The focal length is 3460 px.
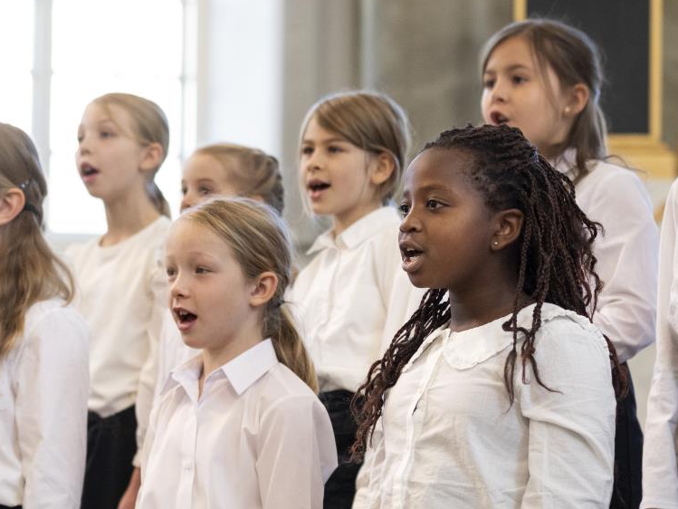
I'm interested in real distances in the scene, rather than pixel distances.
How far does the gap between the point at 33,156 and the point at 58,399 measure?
30.7 inches

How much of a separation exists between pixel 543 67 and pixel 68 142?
1127 centimetres

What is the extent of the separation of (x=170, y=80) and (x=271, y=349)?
1233 centimetres

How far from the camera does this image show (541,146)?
7075 millimetres

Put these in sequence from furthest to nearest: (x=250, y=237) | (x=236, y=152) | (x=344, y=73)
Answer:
(x=344, y=73), (x=236, y=152), (x=250, y=237)

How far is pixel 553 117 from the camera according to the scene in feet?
23.2

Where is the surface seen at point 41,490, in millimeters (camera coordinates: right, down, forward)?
(-550, 435, 6362)

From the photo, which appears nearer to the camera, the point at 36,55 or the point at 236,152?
the point at 236,152

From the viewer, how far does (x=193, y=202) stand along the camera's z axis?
7.99m

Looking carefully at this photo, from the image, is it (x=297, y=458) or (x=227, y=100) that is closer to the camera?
(x=297, y=458)

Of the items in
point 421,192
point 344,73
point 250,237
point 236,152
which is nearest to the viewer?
point 421,192

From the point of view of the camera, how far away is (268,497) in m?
5.64

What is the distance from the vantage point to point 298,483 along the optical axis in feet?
18.5

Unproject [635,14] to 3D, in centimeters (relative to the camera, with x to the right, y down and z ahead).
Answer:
(118, -96, 1396)

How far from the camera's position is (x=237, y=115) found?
54.9ft

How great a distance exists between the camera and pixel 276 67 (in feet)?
52.5

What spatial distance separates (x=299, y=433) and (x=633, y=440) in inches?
41.3

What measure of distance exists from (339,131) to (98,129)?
3.11ft

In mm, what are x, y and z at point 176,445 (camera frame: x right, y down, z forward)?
(-274, 323, 5846)

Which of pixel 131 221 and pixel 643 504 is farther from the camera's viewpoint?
pixel 131 221

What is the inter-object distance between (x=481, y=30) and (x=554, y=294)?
983 centimetres

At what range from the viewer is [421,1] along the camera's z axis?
48.7 ft

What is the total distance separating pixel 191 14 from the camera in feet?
59.8
